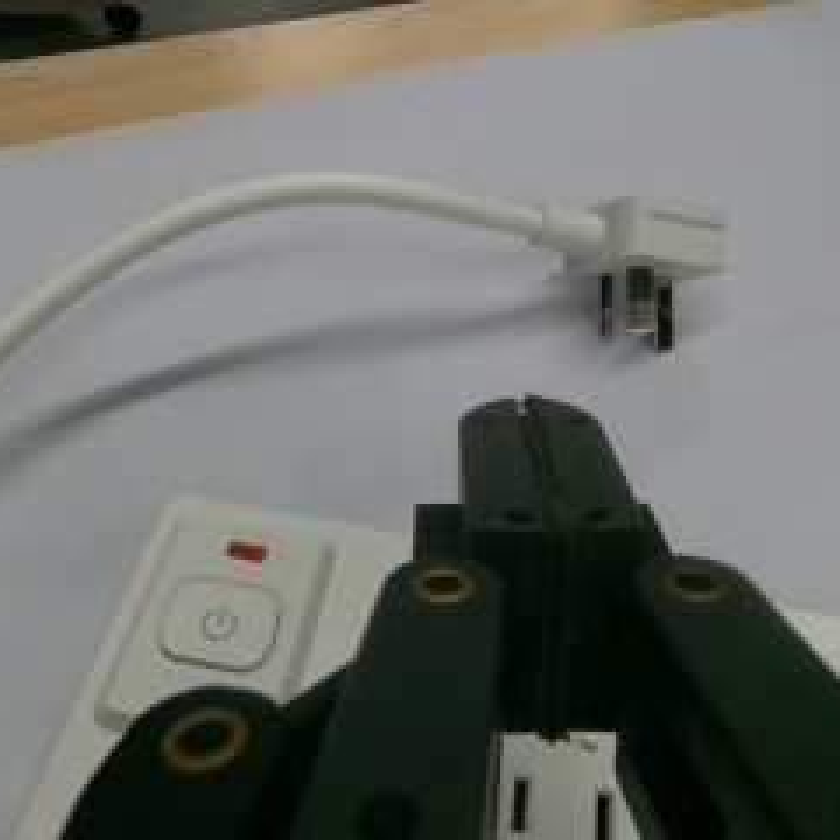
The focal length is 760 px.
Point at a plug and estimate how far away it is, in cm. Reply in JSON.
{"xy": [642, 243], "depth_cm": 19.0}
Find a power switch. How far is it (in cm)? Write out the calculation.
Position in the image: (218, 628)
Endpoints: (165, 612), (274, 636)
Apparent size = sqrt((274 - 165)^2 + (636 - 612)^2) = 112 px
True size: about 1.8 cm
Distance = focal length * true size / apparent size = 760 * 1.8 / 112 = 12.2 cm
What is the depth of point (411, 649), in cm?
6.3
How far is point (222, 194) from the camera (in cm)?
16.4
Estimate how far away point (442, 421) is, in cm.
19.1
